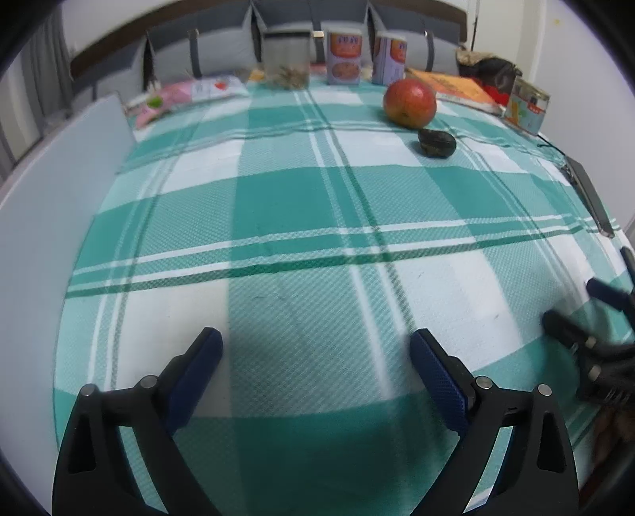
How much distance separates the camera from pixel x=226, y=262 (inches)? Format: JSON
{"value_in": 5.5}
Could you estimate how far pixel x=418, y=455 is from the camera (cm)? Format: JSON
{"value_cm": 7.8}
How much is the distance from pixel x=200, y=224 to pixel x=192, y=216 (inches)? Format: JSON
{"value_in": 0.5}
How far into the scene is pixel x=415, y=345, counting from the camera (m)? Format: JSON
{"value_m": 0.103}
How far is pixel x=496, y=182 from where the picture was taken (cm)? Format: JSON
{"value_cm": 19.8}
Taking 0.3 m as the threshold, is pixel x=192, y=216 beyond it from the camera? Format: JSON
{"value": false}
